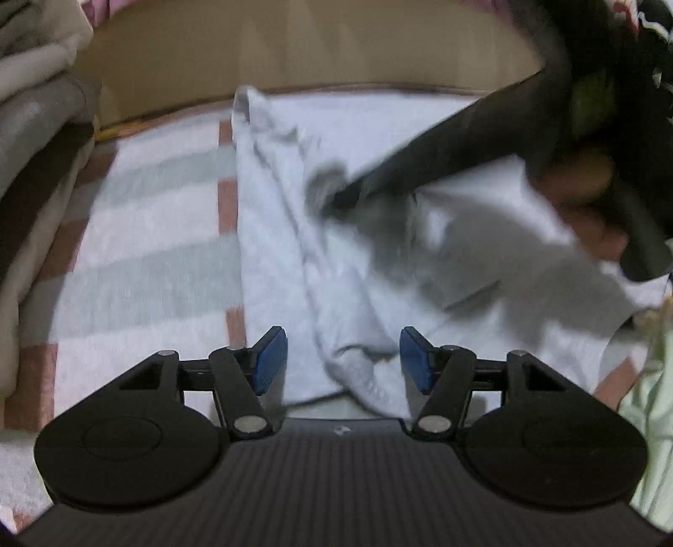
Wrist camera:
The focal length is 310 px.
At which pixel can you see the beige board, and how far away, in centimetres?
column 295, row 54, 37.0cm

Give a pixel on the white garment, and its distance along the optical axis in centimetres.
column 290, row 253, 19.8cm

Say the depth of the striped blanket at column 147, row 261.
around 19.8cm

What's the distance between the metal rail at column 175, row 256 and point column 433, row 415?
metal rail not found

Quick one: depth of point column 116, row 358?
around 15.1cm

